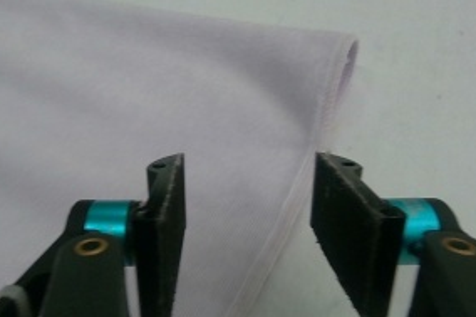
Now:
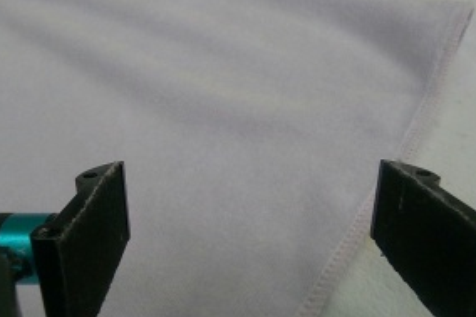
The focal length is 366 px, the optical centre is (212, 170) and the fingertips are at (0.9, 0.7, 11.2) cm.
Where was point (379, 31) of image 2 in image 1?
[264, 69]
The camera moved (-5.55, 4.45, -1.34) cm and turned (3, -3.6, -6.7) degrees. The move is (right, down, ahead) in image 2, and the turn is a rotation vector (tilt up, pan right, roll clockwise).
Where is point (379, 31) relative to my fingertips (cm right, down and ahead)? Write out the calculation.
Match in image 1: (264, 69)
Lens distortion: small
Without the rotation = (264, 69) rotated by (-3, 3.6, 6.7) degrees = (297, 96)
Disparity in x = 297 - 379 = -82 px
Pixels from centre = 297 - 212 = 85 px
Depth = (focal length * move right - pixels from centre * move ahead) / disparity = (366 * (-5.55) - 85 * (-1.34)) / (-82) = (-2031.3 - (-113.9)) / (-82) = -1917.4 / (-82) = 23.4 cm
Right of the camera ~ 10.8 cm
Down from the camera ~ -9.0 cm
From the fingertips = (right, down, depth) - fingertips = (10.8, -9.0, 23.4) - (0.9, 0.7, 11.2) = (9.9, -9.7, 12.2) cm
Between the fingers? no
